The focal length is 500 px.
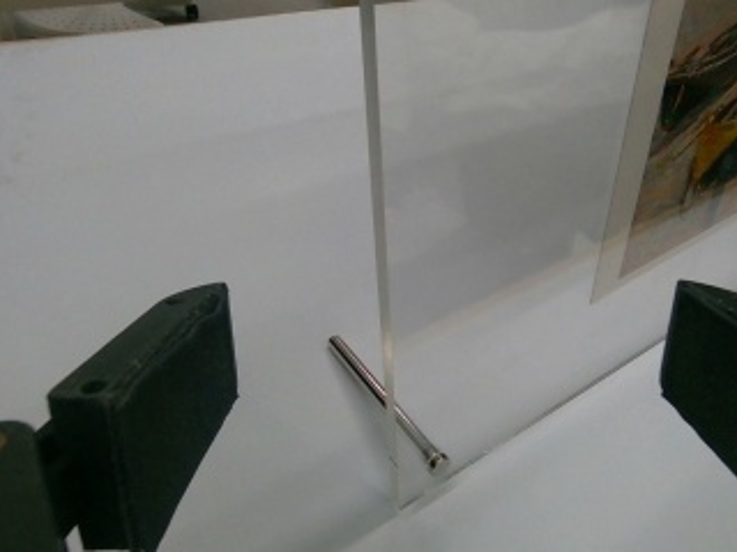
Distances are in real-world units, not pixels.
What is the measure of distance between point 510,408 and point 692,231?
97 mm

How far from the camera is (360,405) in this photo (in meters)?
0.19

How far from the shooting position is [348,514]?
6.22 inches

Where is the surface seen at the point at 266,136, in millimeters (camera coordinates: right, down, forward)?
(-63, -86, 314)

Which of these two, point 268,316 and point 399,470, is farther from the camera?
point 268,316

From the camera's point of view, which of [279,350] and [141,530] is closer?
[141,530]

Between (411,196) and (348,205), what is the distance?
0.17 meters

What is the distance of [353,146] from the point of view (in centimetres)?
31.2

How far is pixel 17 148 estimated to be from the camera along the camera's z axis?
0.29 m

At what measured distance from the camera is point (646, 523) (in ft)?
0.52

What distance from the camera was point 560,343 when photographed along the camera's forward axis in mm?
167

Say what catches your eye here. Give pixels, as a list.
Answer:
- metal support pin [383,403]

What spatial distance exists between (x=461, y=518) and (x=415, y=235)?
0.10 metres

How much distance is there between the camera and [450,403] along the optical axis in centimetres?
14.5

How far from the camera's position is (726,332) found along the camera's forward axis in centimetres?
7.9

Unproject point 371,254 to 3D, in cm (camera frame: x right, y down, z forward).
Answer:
(0.2, -1.1, 24.5)

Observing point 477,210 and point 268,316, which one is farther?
point 268,316

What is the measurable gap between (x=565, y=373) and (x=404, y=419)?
0.249 ft
